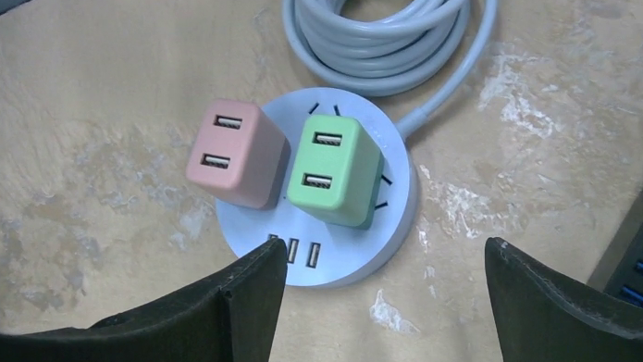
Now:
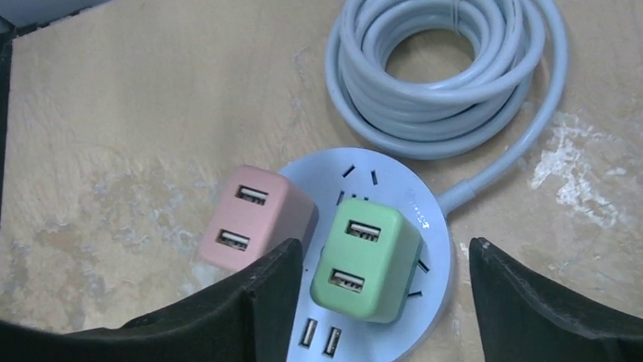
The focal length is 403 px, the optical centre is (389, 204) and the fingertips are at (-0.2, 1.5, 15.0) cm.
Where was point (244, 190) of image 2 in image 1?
[221, 119]
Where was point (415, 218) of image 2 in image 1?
[376, 140]
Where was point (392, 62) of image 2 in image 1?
[346, 11]
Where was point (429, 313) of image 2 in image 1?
[395, 219]
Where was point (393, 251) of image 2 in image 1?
[355, 153]
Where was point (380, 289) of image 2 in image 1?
[346, 185]
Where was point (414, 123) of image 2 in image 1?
[370, 59]
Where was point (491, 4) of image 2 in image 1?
out of view
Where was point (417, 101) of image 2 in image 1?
[371, 35]
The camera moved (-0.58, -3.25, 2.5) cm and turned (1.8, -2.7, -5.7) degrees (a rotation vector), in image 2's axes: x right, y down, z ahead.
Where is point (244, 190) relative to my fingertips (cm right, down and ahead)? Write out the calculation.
In image 1: (221, 119)
Lens distortion: small
Without the rotation = (221, 119) rotated by (-1.8, 2.7, 5.7) degrees = (252, 119)
Parallax in y = 119 − 190 = -71 px
Pixels from centre = 119 − 204 = -85 px
Depth = (focal length × move down − pixels from centre × move ahead) / parallax = (403 × (-3.25) − (-85) × 2.5) / (-71) = (-1309.75 − (-212.5)) / (-71) = -1097.25 / (-71) = 15.5 cm
Right of the camera = (x − centre x) × depth / focal length = (244 − 389) × 15.5 / 403 = -5.6 cm
Down from the camera = (y − centre y) × depth / focal length = (190 − 204) × 15.5 / 403 = -0.5 cm
Offset = (right, down, depth) − fingertips = (-5.6, -0.5, 15.5) − (-0.2, 1.5, 15.0) = (-5.4, -2.0, 0.5) cm
If I closed now, would that point be between the fingertips? no
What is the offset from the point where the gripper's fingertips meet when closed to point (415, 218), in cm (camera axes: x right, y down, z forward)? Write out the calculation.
In image 1: (376, 140)
Lens distortion: small
Without the rotation = (376, 140) rotated by (-1.8, 2.7, 5.7) degrees = (401, 153)
Parallax in y = 153 − 218 = -65 px
Pixels from centre = 153 − 204 = -51 px
Depth = (focal length × move down − pixels from centre × move ahead) / parallax = (403 × (-3.25) − (-51) × 2.5) / (-65) = (-1309.75 − (-127.5)) / (-65) = -1182.25 / (-65) = 18.2 cm
Right of the camera = (x − centre x) × depth / focal length = (415 − 389) × 18.2 / 403 = 1.2 cm
Down from the camera = (y − centre y) × depth / focal length = (218 − 204) × 18.2 / 403 = 0.6 cm
Offset = (right, down, depth) − fingertips = (1.2, 0.6, 18.2) − (-0.2, 1.5, 15.0) = (1.4, -0.9, 3.2) cm
If I closed now, would that point be between the fingertips? no
